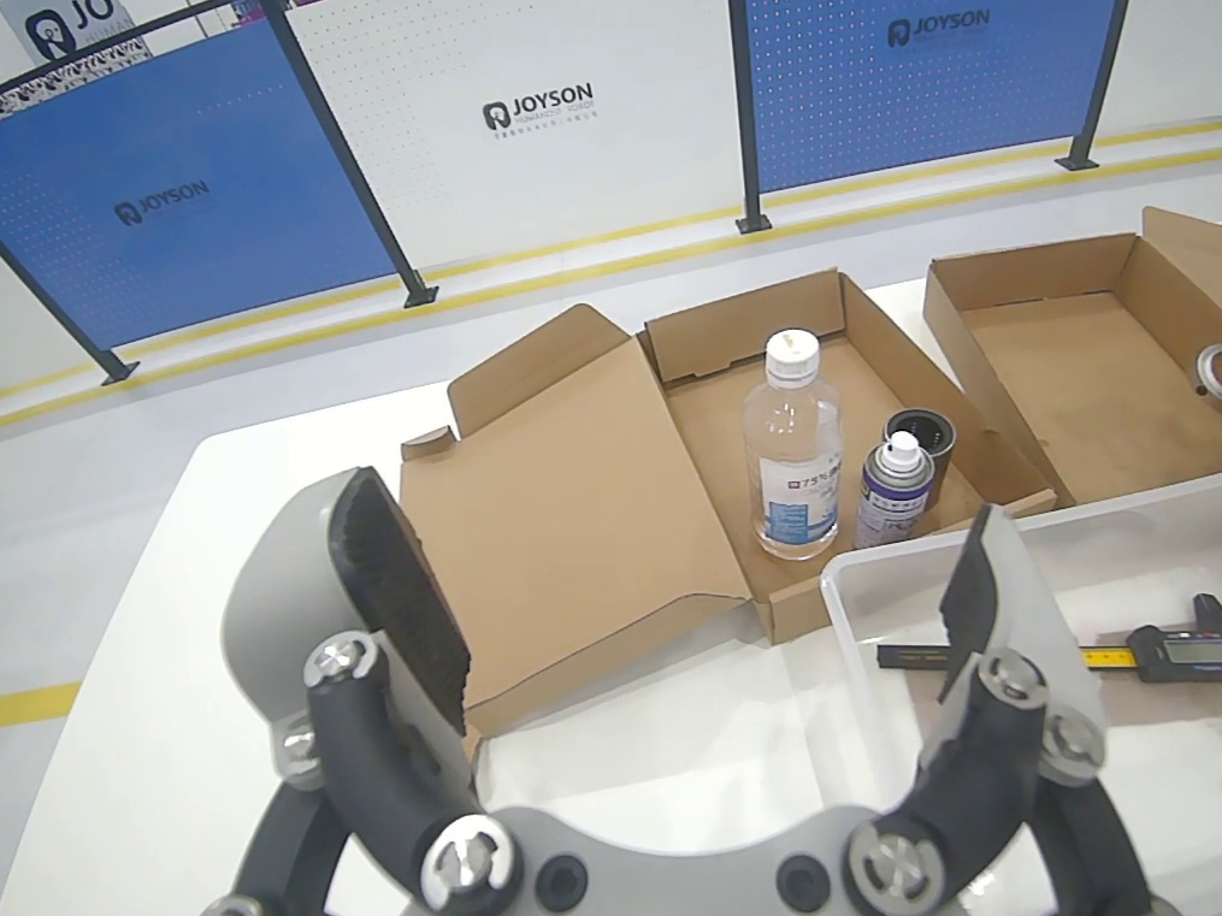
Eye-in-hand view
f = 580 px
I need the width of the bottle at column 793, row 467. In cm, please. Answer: 6.3 centimetres
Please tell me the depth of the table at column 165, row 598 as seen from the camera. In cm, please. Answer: 51.8 centimetres
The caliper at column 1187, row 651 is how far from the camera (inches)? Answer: 13.6 inches
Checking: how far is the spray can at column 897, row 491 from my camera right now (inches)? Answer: 14.4 inches
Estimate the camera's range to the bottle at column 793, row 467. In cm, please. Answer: 37.0 centimetres
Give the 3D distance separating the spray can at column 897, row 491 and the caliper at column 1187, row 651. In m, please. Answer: 0.207 metres
